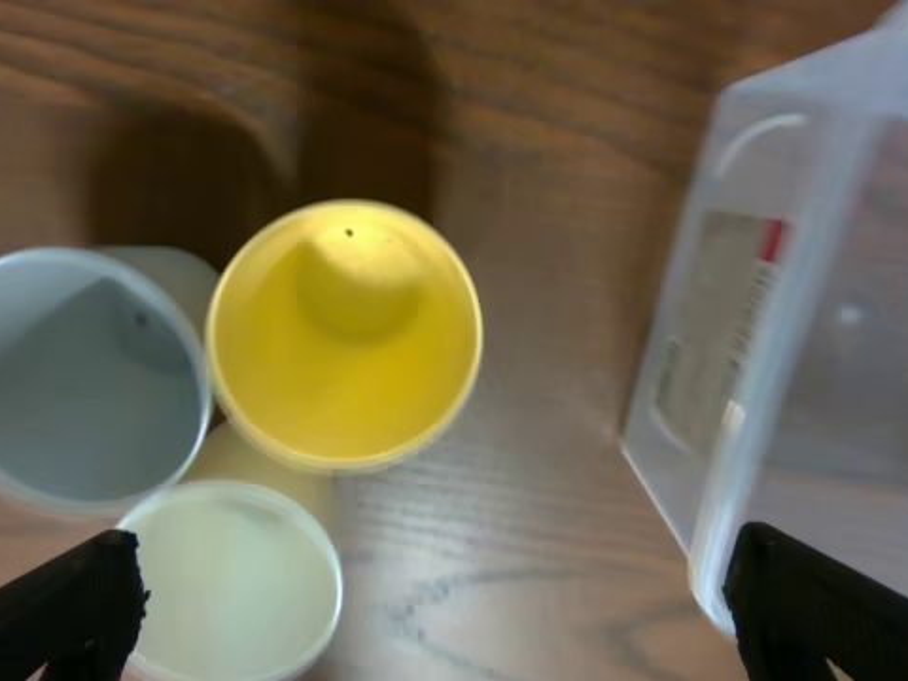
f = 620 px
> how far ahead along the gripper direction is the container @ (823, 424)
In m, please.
Around 0.167 meters.
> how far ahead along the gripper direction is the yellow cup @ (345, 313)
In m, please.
Around 0.159 meters.
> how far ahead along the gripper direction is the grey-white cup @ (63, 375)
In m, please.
Around 0.123 meters.
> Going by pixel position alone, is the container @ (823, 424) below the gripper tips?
No.
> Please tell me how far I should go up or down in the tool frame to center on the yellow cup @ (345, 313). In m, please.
Down 0.028 meters.
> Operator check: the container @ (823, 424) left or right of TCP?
Right.
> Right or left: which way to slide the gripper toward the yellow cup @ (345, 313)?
Left.
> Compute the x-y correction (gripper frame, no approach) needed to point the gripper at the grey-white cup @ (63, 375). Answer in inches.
Left 5.2 inches, down 1.5 inches.
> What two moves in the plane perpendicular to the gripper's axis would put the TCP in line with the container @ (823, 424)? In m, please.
Right 0.186 meters, down 0.087 meters.
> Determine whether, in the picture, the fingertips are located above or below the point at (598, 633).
Above.
